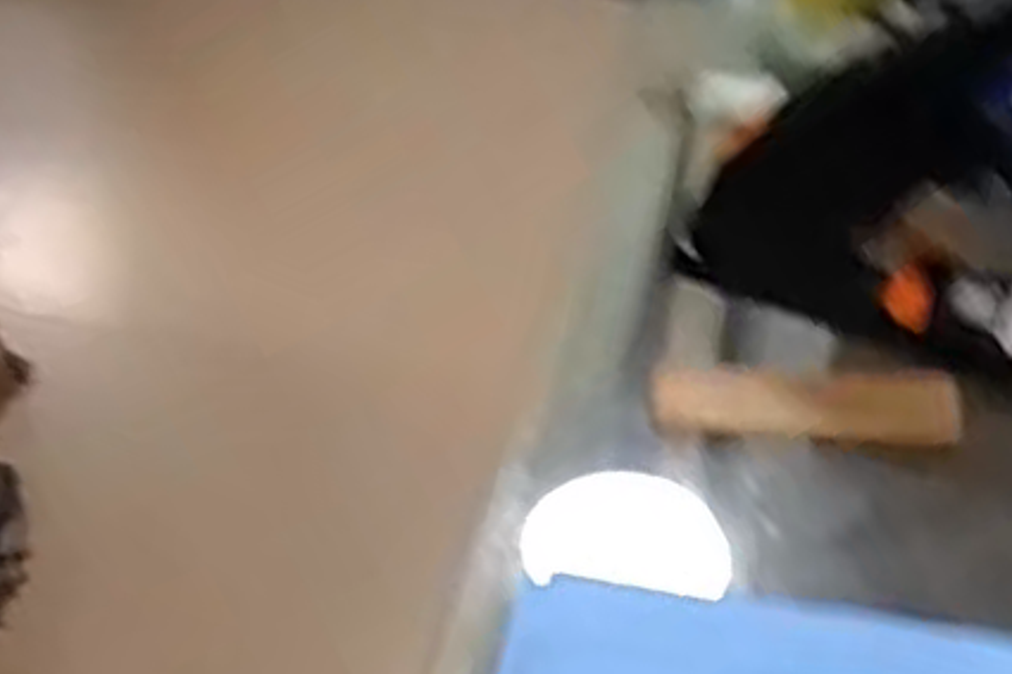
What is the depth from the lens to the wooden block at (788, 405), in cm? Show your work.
Edge pixels: (649, 401), (964, 411)
Actual span parallel to the image plane ≈ 18.8 cm
Span in the image = √((964 - 649)² + (411 - 401)²) = 315 px
Focal length ≈ 1520 px
Depth = focal length · actual span / span in the image = 1520 · 18.8 / 315 = 90.7 cm
